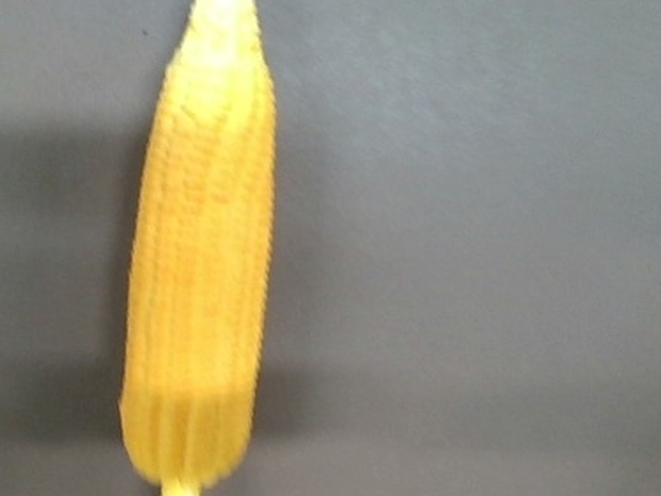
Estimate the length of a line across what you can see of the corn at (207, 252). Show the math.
Real size ~ 4.6 cm
Edges: (134, 246), (268, 258)
Size in the image = sqrt((268 - 134)**2 + (258 - 246)**2) = 135 px
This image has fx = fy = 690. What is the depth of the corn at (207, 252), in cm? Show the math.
Depth = focal length * real size / size in the image = 690 * 4.6 / 135 = 23.5 cm
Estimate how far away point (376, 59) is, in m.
0.251
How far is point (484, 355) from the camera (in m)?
0.290
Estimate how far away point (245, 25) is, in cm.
22.6
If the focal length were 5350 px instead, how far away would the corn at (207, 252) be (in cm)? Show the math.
Depth = focal length * real size / size in the image = 5350 * 4.6 / 135 = 182.3 cm
